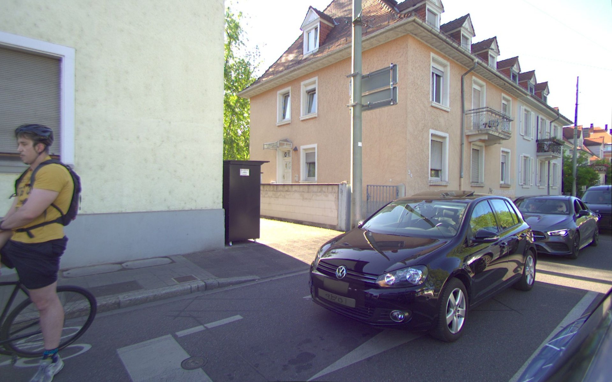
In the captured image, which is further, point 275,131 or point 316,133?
point 275,131

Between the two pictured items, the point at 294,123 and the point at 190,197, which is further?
the point at 294,123

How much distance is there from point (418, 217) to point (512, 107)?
18.8 m

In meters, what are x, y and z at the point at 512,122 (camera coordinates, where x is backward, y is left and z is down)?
(-19.62, -13.05, -3.88)

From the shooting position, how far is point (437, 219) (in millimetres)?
5130

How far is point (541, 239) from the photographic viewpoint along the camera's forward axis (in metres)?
7.08

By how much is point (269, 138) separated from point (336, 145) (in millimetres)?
5636

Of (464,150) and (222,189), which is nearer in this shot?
(222,189)

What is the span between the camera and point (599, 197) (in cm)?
1319

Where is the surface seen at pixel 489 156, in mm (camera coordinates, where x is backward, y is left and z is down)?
(-17260, -10226, -1600)

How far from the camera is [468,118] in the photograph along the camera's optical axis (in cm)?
1544

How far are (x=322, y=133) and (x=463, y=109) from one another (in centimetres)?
685

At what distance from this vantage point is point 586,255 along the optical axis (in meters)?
7.30

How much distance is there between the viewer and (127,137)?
5.97 metres

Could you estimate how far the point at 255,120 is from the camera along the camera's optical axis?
67.4 ft

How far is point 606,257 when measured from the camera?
23.2 ft

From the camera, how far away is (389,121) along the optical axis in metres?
12.7

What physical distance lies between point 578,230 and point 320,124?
10905mm

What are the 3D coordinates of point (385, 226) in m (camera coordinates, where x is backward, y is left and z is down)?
(-4.48, -1.19, 0.54)

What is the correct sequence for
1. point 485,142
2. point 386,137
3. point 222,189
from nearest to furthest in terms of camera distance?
point 222,189 → point 386,137 → point 485,142

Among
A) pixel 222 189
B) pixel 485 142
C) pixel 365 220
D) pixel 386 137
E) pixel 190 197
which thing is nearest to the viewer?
pixel 365 220

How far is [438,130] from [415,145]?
193cm

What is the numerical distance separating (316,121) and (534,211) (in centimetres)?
1026
